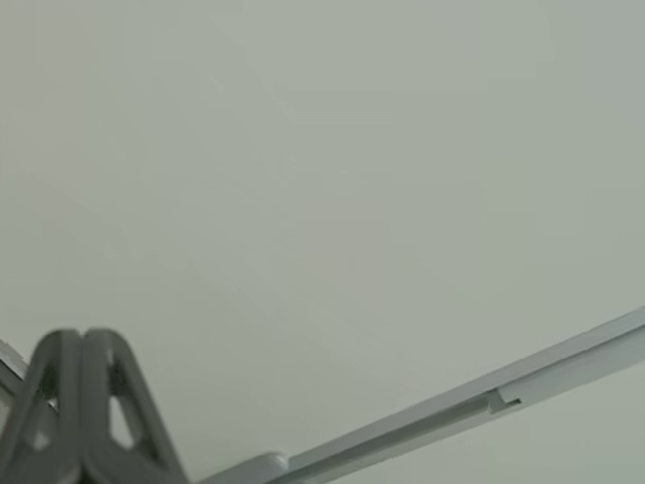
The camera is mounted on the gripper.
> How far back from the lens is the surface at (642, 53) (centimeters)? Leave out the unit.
71.3
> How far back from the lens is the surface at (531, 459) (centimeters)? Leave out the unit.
97.8
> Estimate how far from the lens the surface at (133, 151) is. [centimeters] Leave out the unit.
66.8
